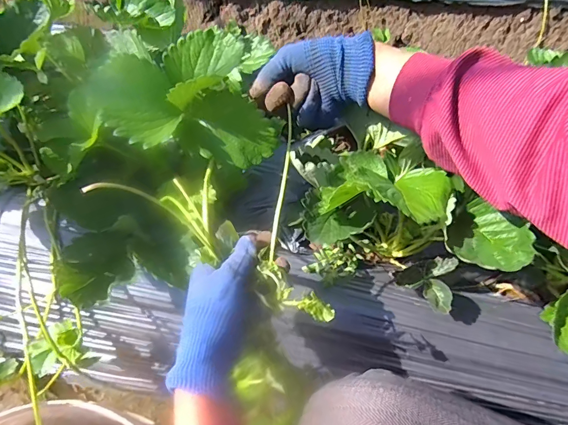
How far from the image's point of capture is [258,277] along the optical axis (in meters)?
0.35

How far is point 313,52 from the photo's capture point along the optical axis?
0.37 metres

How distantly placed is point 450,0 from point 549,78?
32.28 inches

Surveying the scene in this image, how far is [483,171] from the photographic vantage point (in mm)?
286

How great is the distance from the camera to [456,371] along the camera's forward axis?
422mm

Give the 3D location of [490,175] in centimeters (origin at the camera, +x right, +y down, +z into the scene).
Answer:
(15.1, -2.7, 28.3)

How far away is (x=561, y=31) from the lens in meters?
0.95

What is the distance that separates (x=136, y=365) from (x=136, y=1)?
45.8cm

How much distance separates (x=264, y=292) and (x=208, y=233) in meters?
0.07

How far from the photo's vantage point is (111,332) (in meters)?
0.48

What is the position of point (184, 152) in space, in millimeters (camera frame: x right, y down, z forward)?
(-89, -54, 346)

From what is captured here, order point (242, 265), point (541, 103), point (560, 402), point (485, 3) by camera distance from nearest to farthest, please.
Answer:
1. point (541, 103)
2. point (242, 265)
3. point (560, 402)
4. point (485, 3)

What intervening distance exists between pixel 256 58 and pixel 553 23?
3.033ft

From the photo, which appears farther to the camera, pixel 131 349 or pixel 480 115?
pixel 131 349

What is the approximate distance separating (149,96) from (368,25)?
0.79m

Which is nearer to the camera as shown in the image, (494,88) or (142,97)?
(494,88)

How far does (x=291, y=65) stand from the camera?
0.38m

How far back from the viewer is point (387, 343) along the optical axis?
1.414 feet

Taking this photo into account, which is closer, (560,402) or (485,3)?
(560,402)

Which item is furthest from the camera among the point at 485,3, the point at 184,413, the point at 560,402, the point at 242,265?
the point at 485,3

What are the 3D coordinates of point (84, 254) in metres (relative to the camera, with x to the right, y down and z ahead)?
(-0.204, 0.043, 0.393)

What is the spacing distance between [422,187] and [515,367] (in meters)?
0.24

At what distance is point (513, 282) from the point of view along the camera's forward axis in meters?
0.46
